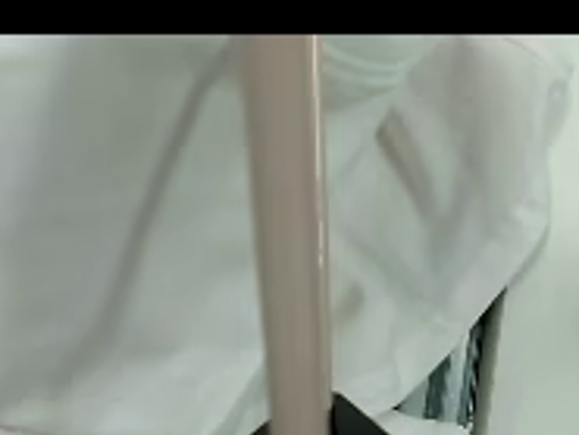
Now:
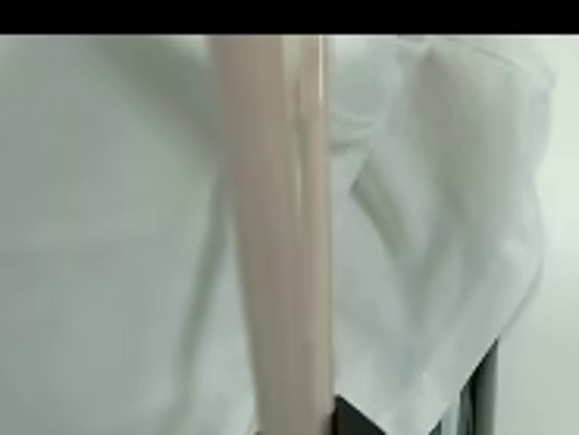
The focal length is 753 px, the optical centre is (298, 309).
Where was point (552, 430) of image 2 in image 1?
[544, 371]
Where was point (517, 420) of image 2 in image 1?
[515, 361]
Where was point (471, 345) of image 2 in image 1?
[480, 294]
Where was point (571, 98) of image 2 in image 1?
out of view
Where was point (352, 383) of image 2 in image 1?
[376, 318]
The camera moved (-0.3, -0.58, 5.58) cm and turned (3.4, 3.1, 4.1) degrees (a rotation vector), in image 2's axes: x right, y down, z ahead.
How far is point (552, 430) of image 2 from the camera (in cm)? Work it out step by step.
In image 1: (544, 371)
Lens distortion: small
Without the rotation = (544, 371) rotated by (-3.4, -3.1, -4.1) degrees = (506, 399)
Disparity in x = 506 - 552 = -46 px
Pixels from centre = 506 - 298 = 208 px
Depth = (focal length * move right - pixels from centre * move ahead) / disparity = (753 * (-0.3) - 208 * 5.58) / (-46) = (-225.9 - 1160.64) / (-46) = -1386.54 / (-46) = 30.1 cm
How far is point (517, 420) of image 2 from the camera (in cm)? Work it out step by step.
In image 1: (515, 361)
Lens distortion: small
Without the rotation = (515, 361) rotated by (-3.4, -3.1, -4.1) degrees = (477, 391)
Disparity in x = 477 - 517 = -40 px
Pixels from centre = 477 - 298 = 179 px
Depth = (focal length * move right - pixels from centre * move ahead) / disparity = (753 * (-0.3) - 179 * 5.58) / (-40) = (-225.9 - 998.82) / (-40) = -1224.72 / (-40) = 30.6 cm
